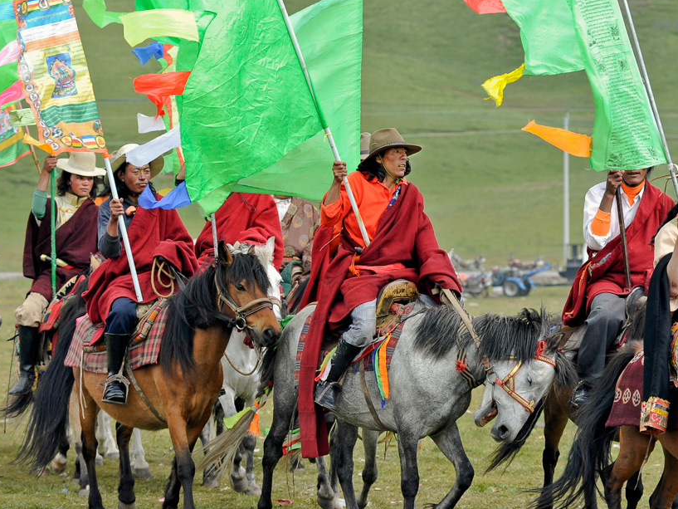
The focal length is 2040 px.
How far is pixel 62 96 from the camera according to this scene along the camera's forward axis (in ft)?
54.6

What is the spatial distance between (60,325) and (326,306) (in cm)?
446

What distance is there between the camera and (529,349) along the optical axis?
13521 millimetres

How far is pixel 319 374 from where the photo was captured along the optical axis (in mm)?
15178

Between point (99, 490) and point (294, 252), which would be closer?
point (99, 490)

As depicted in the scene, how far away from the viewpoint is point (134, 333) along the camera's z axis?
16203mm

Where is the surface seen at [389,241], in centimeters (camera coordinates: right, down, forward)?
(38, -10, 1525)

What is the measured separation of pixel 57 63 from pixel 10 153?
1.90 metres

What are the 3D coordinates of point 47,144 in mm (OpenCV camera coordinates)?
(-2368, -897, 16550)

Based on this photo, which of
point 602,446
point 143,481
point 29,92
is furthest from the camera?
point 143,481

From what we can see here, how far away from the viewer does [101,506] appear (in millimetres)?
16748

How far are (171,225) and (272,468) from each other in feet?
8.39

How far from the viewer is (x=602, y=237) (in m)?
15.4

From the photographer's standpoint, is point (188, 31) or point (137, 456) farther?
point (137, 456)

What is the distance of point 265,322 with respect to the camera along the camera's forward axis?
47.1ft

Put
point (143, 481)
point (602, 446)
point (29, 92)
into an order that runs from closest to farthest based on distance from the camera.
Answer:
point (602, 446) < point (29, 92) < point (143, 481)

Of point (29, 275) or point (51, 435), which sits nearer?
point (51, 435)

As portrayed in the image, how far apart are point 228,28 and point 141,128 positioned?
4.41 feet

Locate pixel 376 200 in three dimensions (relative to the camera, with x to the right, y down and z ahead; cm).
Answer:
(29, -41, 1562)

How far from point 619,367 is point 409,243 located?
7.09 feet

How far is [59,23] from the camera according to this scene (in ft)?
54.6

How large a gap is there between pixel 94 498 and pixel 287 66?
4012mm

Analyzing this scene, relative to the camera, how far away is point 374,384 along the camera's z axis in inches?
579
